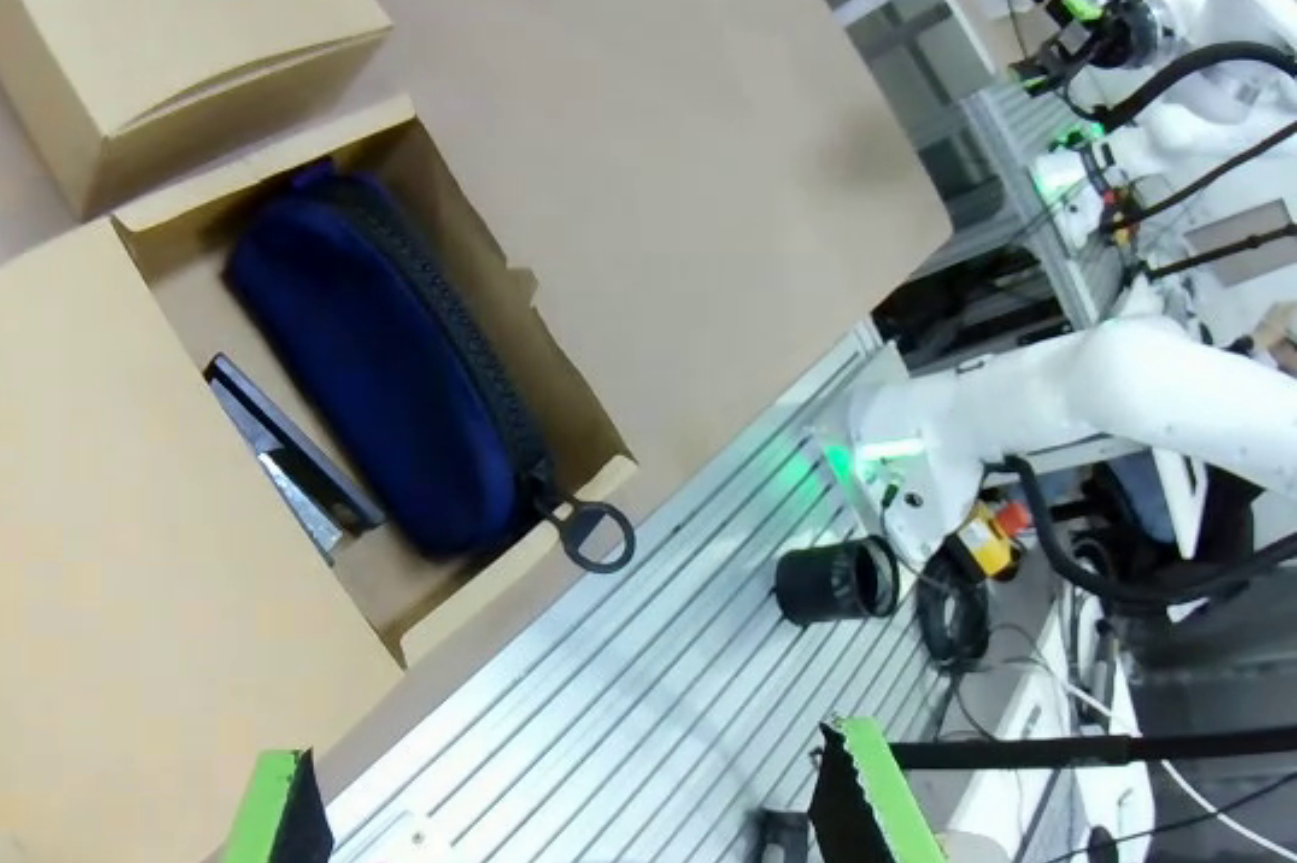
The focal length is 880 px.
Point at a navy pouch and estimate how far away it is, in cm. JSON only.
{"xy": [341, 283], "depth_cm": 42.1}
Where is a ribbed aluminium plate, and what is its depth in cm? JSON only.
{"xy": [625, 738], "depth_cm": 73.5}
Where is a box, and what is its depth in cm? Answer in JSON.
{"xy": [47, 570], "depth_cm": 30.6}
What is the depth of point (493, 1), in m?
0.586
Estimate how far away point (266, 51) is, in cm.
37.7
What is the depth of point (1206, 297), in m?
2.203
